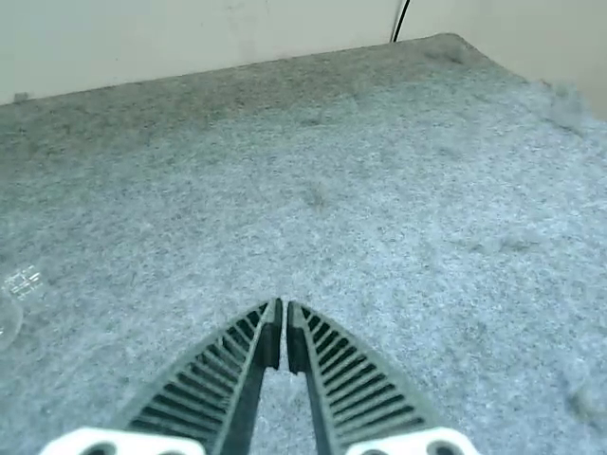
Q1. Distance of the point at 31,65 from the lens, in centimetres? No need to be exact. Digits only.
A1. 36

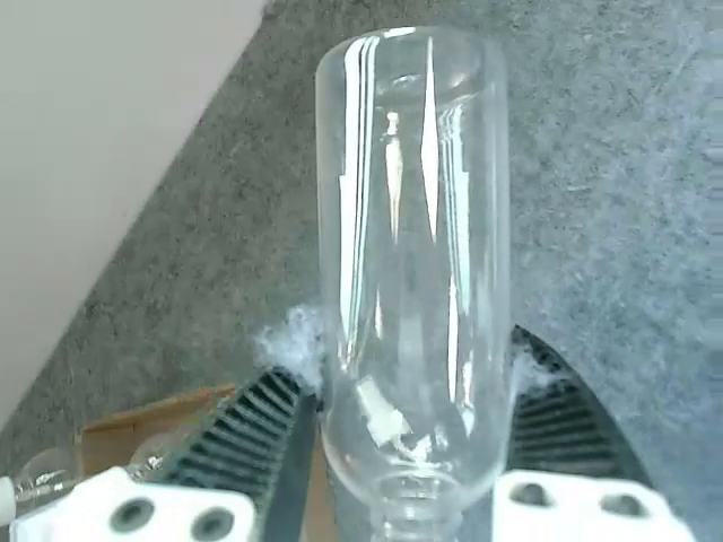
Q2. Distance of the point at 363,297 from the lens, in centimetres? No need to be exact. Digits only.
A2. 12

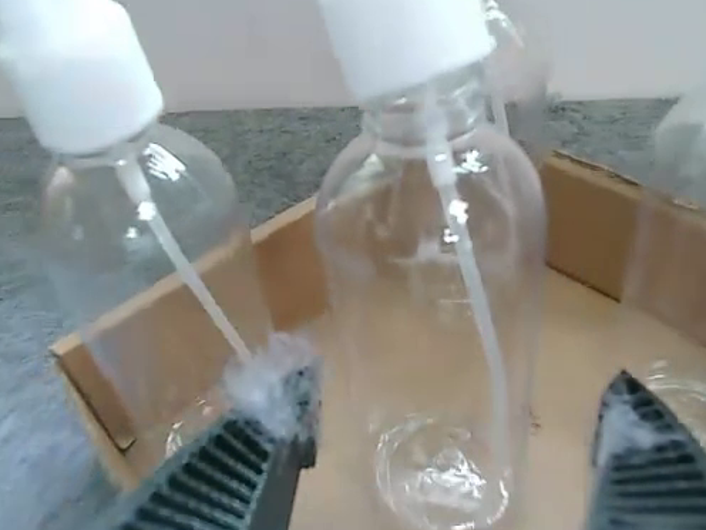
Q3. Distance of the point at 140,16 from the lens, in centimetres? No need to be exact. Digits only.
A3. 34

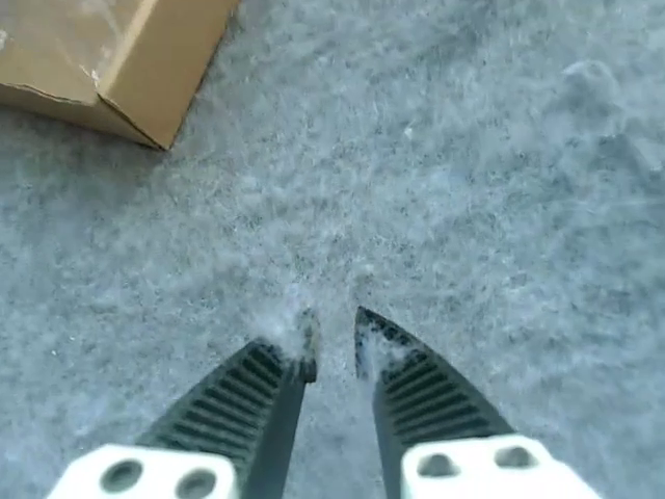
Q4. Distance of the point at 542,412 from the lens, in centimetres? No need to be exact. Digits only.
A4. 13

